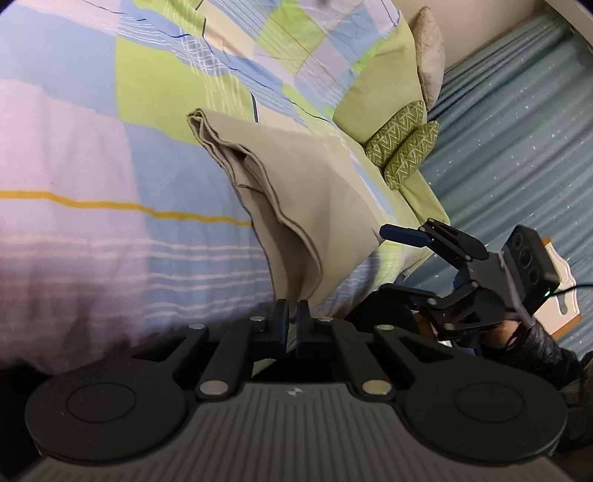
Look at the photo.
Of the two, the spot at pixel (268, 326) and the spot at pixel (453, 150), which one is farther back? spot at pixel (453, 150)
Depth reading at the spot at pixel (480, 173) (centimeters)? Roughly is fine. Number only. 140
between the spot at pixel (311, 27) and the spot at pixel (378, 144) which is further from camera spot at pixel (378, 144)
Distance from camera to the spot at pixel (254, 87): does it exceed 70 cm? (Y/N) N.
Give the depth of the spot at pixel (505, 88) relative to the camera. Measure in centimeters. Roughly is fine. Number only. 120
